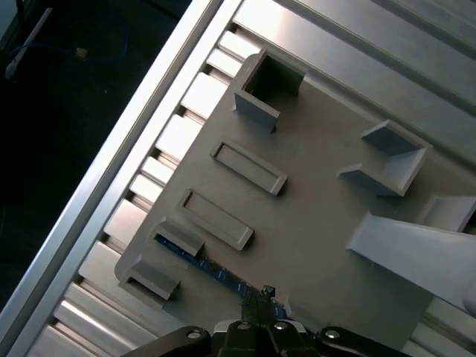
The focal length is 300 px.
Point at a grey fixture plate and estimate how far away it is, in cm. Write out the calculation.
Position in the image: (294, 253)
Opposite edges: (184, 157), (425, 307)
Apparent size = sqrt((425 - 184)^2 + (307 - 157)^2) = 284 px
True size ≈ 21.6 cm
Distance from the camera = focal length * true size / apparent size = 300 * 21.6 / 284 = 22.8 cm
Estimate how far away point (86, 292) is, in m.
0.234
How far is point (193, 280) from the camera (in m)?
0.225
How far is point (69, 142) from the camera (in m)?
1.080
